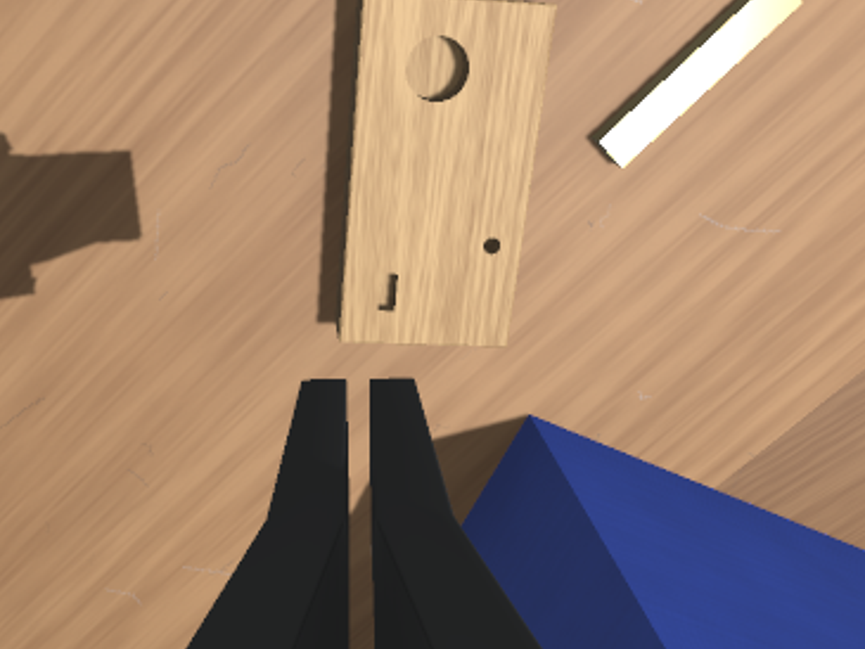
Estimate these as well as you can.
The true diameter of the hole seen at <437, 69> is 1.8cm.
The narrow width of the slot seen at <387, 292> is 0.5cm.
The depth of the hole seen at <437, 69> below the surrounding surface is 0.8cm.
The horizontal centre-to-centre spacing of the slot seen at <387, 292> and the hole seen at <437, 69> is 6.6cm.
